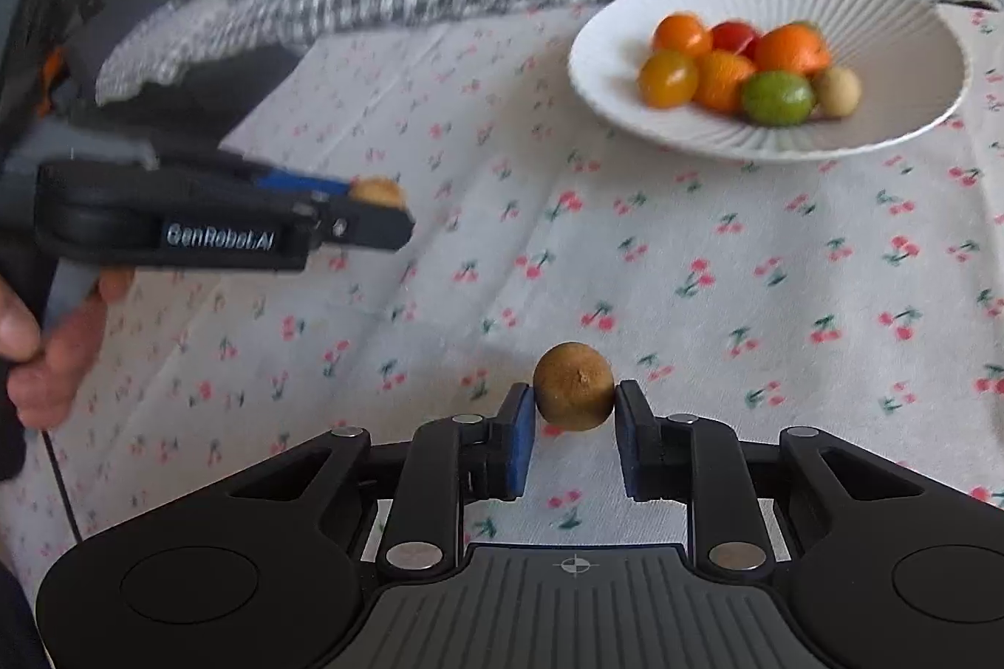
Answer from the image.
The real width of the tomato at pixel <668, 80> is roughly 30 mm.
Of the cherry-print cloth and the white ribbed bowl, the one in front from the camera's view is the cherry-print cloth.
